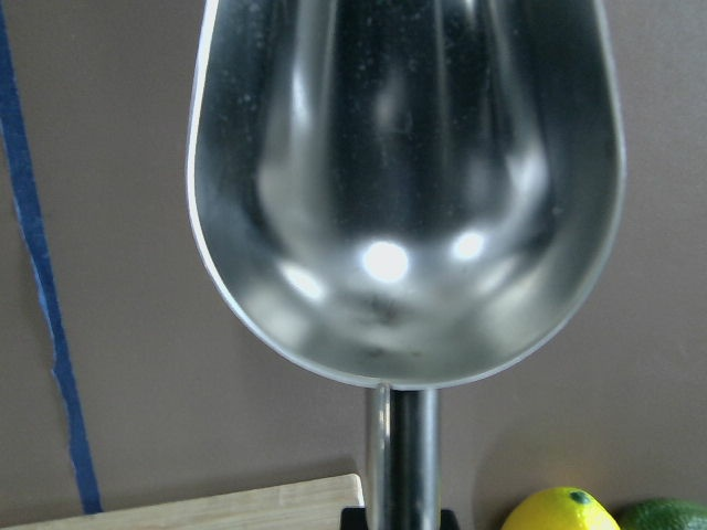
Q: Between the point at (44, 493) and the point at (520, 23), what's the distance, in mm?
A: 299 millimeters
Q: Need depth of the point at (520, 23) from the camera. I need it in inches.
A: 5.9 inches
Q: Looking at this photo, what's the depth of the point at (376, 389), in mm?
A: 119 millimeters
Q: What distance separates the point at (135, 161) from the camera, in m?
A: 0.218 meters
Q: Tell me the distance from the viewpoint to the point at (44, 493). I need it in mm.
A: 258 millimeters
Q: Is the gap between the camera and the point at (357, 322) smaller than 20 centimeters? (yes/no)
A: Yes
